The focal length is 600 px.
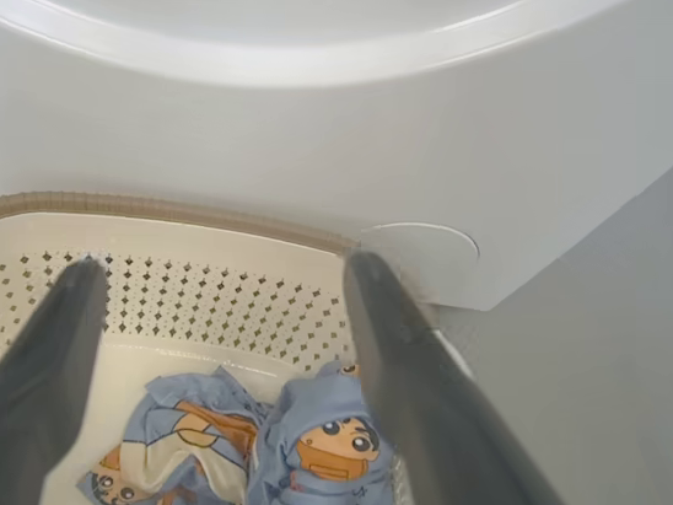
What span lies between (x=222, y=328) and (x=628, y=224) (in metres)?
0.443

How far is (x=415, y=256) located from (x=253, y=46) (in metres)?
0.216

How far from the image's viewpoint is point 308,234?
35.9 cm

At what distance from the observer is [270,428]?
36.4 centimetres

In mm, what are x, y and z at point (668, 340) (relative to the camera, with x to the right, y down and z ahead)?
(294, 76, 598)

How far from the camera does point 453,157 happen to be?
34.3cm

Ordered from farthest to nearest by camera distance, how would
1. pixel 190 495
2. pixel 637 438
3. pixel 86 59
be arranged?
pixel 637 438 > pixel 190 495 > pixel 86 59

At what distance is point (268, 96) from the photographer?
0.952ft

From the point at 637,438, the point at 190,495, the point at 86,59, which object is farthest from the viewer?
the point at 637,438

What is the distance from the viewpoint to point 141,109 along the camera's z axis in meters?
0.290

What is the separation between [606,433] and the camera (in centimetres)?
52.6

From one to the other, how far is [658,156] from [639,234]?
0.329 metres

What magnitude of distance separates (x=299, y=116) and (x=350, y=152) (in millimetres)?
42

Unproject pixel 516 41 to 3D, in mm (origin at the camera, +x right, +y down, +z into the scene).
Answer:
(81, -95, 273)

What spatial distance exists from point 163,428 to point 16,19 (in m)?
0.262

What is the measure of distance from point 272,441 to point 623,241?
17.45 inches

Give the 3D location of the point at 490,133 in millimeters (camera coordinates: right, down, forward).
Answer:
(80, -63, 326)

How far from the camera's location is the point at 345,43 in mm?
279

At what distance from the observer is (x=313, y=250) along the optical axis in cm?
36.5

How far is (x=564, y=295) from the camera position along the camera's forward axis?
1.905ft

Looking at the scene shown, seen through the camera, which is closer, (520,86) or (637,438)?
(520,86)

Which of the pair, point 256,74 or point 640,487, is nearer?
point 256,74

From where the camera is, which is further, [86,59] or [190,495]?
[190,495]
